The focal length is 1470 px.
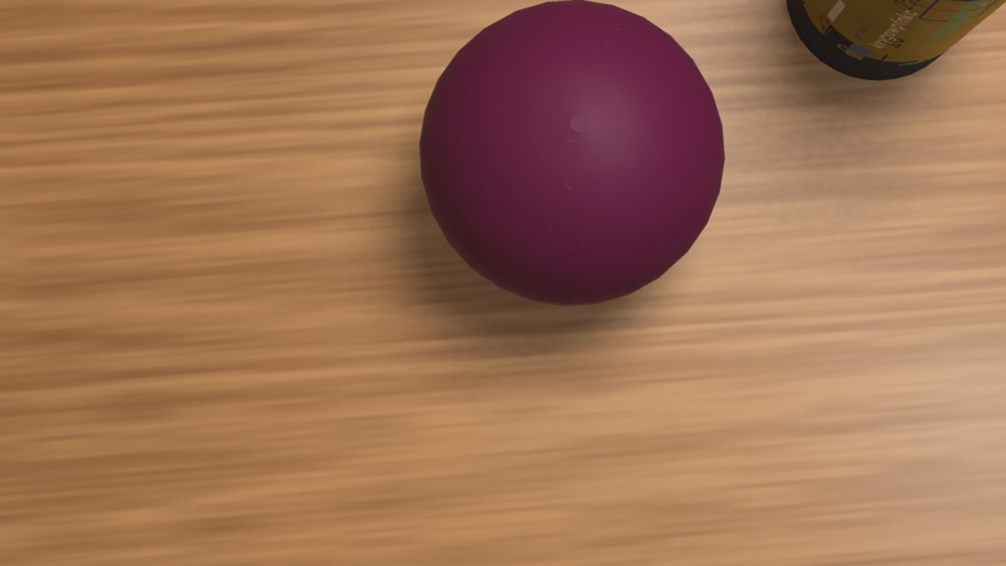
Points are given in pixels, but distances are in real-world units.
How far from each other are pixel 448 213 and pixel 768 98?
96mm

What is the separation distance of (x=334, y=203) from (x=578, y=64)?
87 millimetres

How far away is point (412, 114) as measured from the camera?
0.357 m

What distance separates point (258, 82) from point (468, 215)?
85 millimetres

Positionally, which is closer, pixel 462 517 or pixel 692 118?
pixel 692 118

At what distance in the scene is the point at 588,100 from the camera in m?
0.290

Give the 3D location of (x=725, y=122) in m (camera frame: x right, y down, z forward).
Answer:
(0.054, -0.039, 0.357)

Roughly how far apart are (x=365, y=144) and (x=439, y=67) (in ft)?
0.086

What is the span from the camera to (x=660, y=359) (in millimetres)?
352

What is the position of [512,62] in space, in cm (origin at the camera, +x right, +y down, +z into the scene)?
(0.2, -4.5, 29.7)

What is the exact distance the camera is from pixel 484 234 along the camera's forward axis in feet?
0.990

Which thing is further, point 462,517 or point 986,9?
point 462,517

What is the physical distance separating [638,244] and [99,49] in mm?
148

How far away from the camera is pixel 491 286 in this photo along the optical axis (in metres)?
0.353

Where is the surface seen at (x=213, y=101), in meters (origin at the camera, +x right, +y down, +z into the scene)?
(-0.071, -0.044, 0.357)

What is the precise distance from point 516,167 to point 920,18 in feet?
0.298

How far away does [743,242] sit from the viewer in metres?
0.354

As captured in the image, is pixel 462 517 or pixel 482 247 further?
pixel 462 517

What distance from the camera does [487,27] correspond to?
12.30 inches

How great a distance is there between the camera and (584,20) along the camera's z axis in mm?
301

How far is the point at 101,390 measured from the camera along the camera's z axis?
35.1 cm
